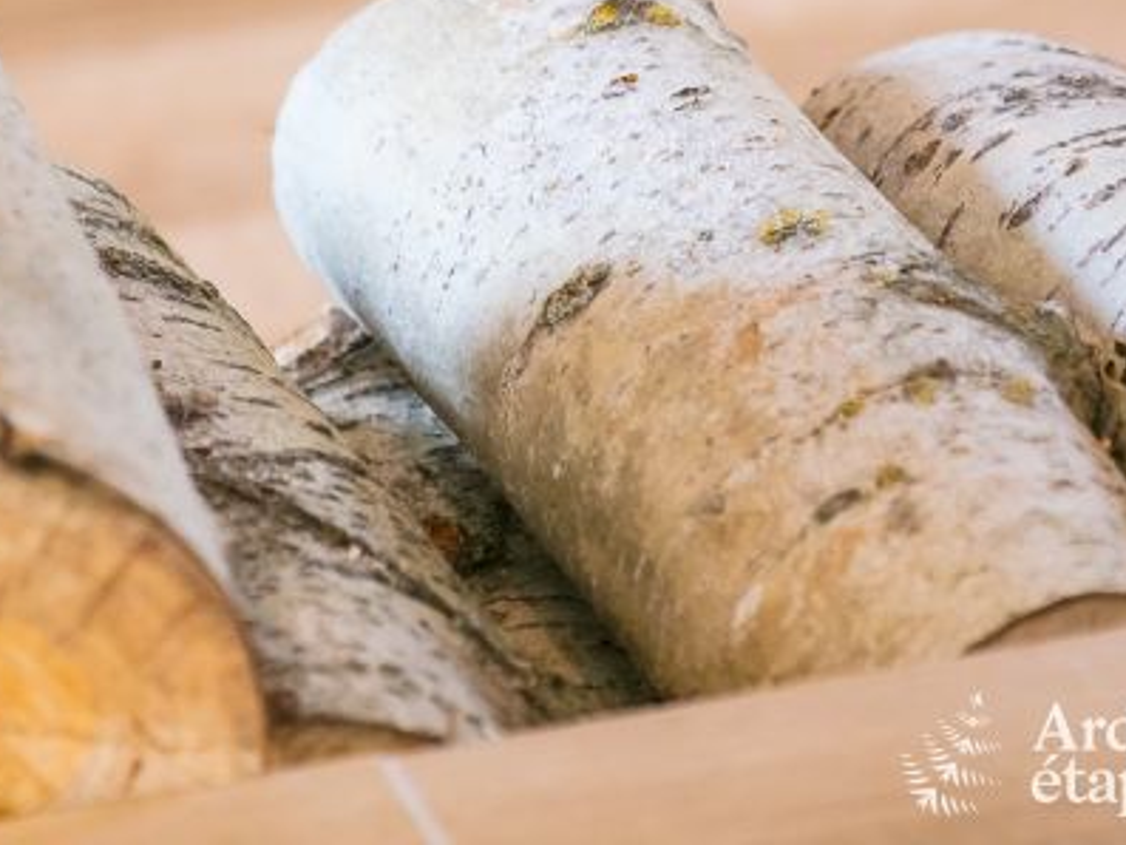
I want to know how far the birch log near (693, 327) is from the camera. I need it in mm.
It's 966 millimetres away.
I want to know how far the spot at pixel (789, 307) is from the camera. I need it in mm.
It's 959 millimetres away.
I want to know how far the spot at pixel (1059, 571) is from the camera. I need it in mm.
It's 888 millimetres away.
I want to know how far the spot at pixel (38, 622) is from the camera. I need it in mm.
It's 814 millimetres away.
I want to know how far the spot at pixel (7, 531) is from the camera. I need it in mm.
It's 802 millimetres away.
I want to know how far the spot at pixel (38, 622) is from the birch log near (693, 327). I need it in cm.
It comes to 21 centimetres.
